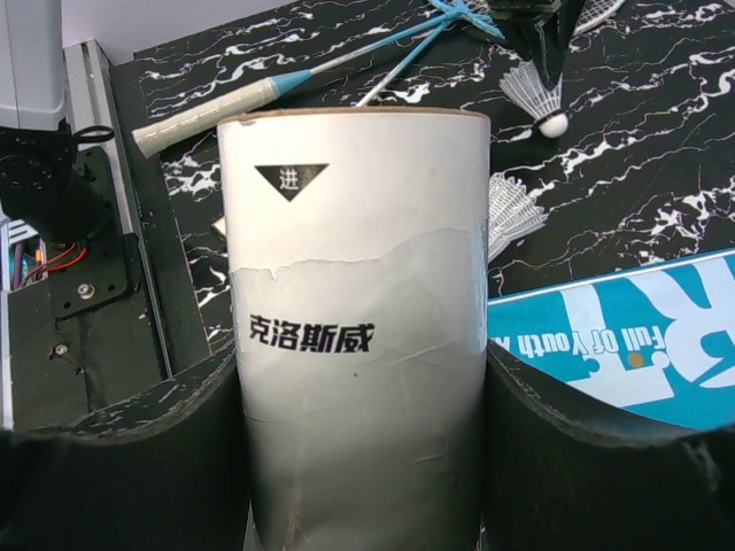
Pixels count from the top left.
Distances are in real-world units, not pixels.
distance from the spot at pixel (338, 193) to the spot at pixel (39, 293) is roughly 0.45 m
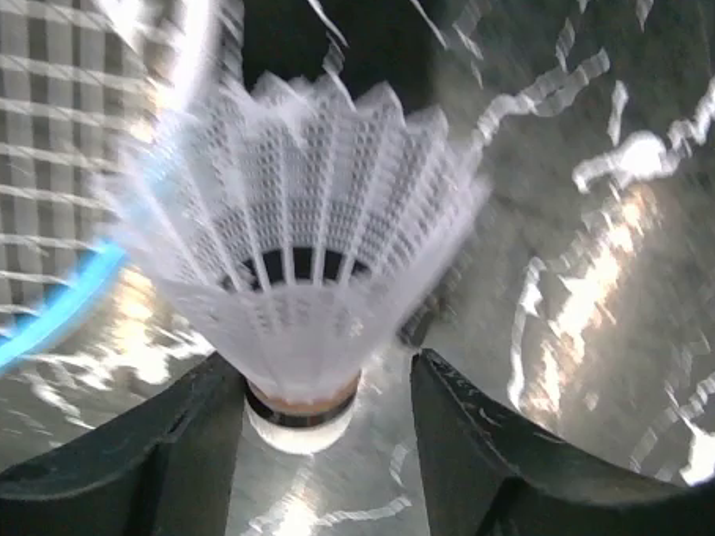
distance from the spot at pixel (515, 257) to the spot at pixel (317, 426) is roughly 0.06 m
